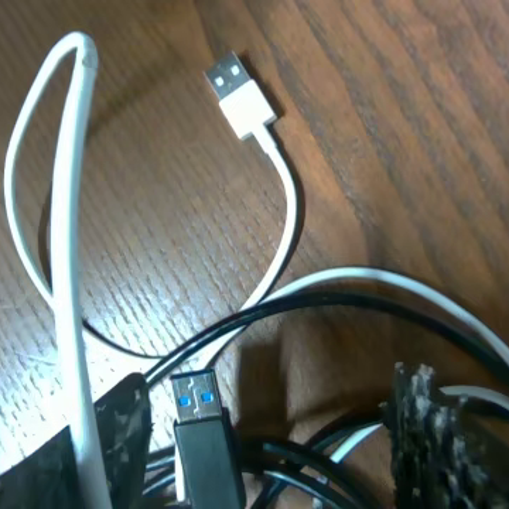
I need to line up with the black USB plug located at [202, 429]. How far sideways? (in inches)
left 0.6 inches
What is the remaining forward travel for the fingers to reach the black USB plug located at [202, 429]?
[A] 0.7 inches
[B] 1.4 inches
A
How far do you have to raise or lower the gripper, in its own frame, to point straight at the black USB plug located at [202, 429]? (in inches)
down 0.8 inches
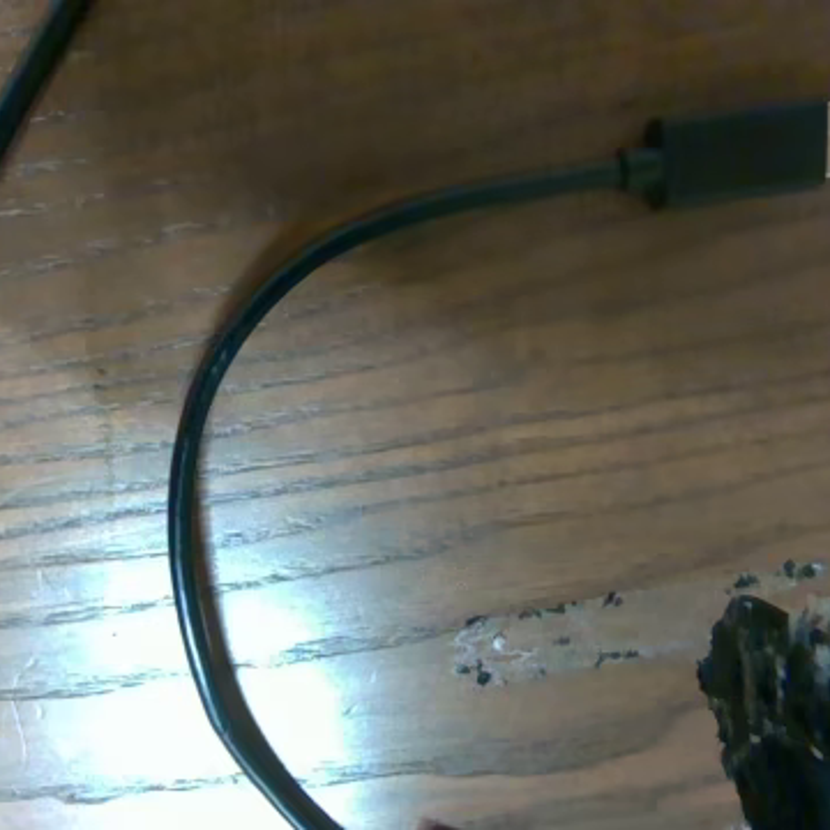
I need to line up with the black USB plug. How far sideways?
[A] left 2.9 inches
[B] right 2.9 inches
B
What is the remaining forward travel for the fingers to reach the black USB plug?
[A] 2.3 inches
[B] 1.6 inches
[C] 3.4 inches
A
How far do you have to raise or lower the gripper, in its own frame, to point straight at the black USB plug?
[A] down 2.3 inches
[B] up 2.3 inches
B
